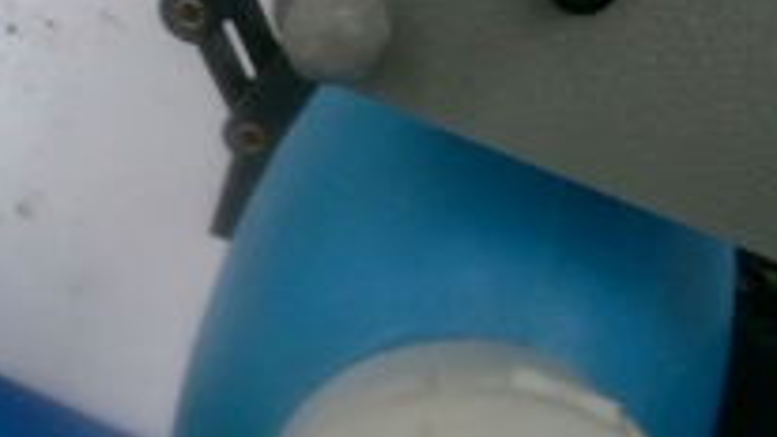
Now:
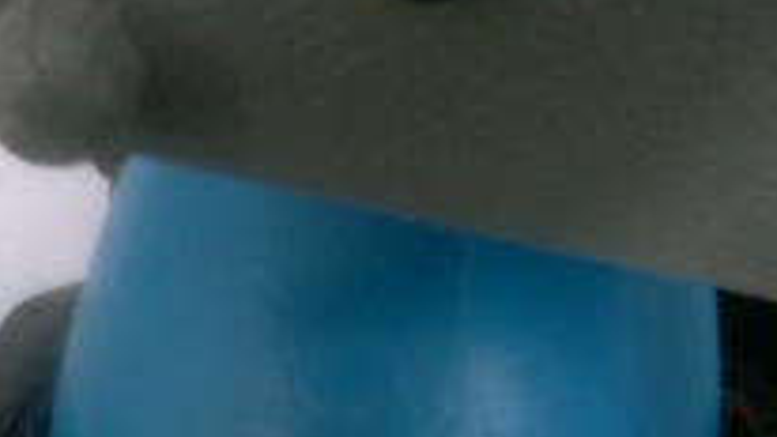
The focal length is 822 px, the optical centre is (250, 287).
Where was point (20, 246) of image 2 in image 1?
[72, 193]
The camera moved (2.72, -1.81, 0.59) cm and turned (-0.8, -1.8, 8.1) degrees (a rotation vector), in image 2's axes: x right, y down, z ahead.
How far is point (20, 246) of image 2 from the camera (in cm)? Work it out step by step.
Same point in image 1: (72, 193)
Lens distortion: small
Without the rotation = (72, 193) rotated by (0.8, 1.8, -8.1) degrees = (86, 206)
Parallax in x = 86 - 20 = 66 px
Pixels from centre = 86 - 250 = -164 px
Depth = (focal length * move right - pixels from centre * move ahead) / parallax = (822 * 2.72 - (-164) * 0.59) / 66 = (2235.84 - (-96.76)) / 66 = 2332.6 / 66 = 35.3 cm
